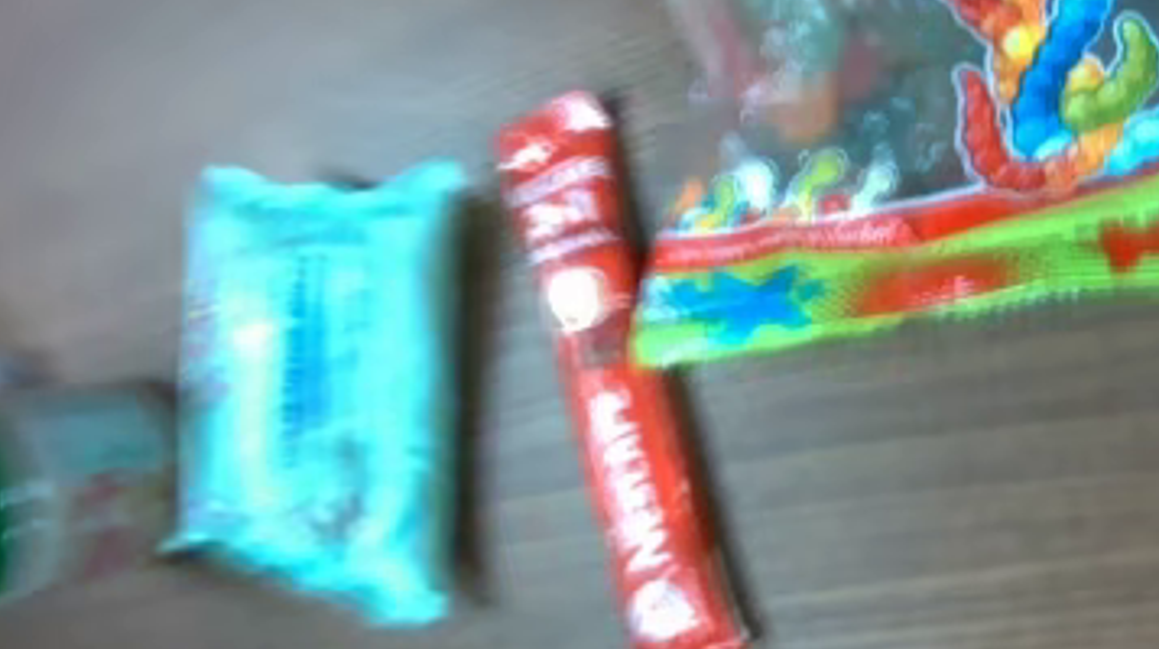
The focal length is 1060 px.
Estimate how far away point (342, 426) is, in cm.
28.4
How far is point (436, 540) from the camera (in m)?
0.294
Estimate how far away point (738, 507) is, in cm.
26.9
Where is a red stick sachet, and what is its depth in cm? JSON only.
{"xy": [560, 150], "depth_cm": 27.4}
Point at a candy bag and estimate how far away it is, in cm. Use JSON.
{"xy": [323, 261], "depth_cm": 27.8}
